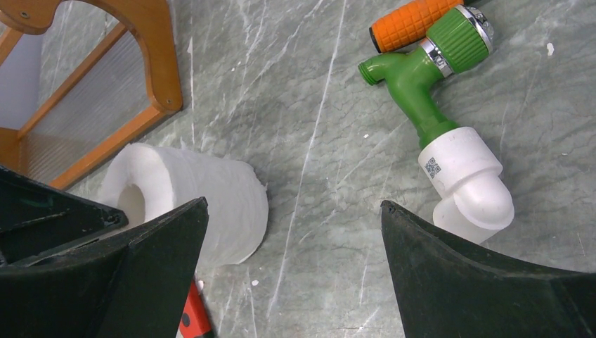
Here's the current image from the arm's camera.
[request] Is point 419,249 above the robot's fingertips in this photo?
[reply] no
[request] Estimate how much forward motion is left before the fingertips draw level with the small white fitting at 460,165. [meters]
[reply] 0.03 m
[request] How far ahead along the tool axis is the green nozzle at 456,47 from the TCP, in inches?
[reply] 4 in
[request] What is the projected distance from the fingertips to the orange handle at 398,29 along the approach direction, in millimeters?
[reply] 136 mm
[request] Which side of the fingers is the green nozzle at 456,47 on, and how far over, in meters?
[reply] right 0.10 m
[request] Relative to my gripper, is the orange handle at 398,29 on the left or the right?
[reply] right
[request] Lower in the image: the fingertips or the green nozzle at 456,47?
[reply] the fingertips
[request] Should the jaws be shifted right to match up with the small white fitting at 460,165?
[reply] yes
